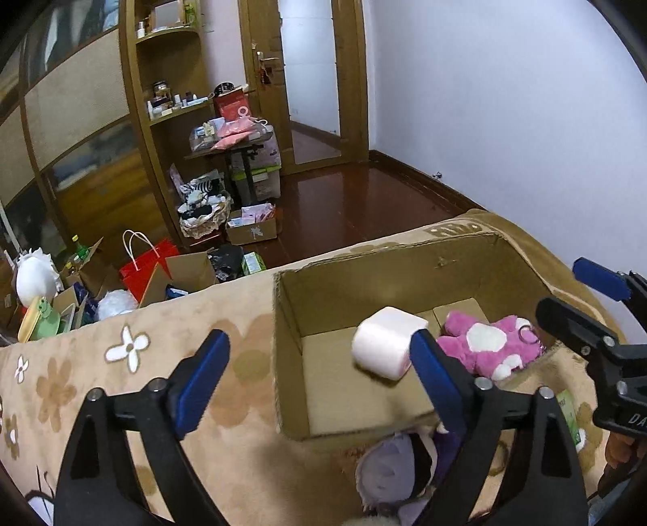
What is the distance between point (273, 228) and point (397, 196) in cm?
85.9

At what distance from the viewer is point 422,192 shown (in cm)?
152.8

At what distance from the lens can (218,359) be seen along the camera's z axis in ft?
0.298

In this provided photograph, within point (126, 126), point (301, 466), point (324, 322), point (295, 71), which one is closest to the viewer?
point (301, 466)

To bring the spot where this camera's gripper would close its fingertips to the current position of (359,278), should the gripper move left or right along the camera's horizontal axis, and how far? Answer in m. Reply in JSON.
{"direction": "right", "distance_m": 0.038}

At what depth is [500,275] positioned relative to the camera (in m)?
0.228

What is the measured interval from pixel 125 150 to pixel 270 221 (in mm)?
847

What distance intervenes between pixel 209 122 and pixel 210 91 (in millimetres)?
268

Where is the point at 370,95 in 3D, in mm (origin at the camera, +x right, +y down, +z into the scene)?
(403, -1352, 1637)

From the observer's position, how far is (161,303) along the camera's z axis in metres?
0.347

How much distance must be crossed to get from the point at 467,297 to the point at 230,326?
31.3 centimetres

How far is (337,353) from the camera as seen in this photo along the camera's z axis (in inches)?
10.37

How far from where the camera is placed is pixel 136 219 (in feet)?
3.406

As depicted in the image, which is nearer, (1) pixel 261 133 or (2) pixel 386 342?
(2) pixel 386 342

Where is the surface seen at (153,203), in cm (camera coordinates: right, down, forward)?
(-83.6, -30.5, 102.9)

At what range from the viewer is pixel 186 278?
0.738 meters

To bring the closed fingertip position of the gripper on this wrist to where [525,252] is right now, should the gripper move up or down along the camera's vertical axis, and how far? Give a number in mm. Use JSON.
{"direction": "up", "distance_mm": 58}

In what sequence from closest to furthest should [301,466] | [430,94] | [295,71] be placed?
[301,466] → [430,94] → [295,71]

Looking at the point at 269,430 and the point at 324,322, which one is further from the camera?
the point at 324,322

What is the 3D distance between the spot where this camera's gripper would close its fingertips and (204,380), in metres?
0.068

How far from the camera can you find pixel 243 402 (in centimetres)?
22.6

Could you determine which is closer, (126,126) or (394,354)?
(394,354)

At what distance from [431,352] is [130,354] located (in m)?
0.382

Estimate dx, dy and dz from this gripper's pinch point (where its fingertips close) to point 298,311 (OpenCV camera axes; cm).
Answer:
(-2.1, 1.3, 12.2)

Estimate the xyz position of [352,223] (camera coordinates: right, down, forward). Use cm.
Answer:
(17.2, -22.0, 131.7)

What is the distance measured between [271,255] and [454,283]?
3.090 ft

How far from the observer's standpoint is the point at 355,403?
218 millimetres
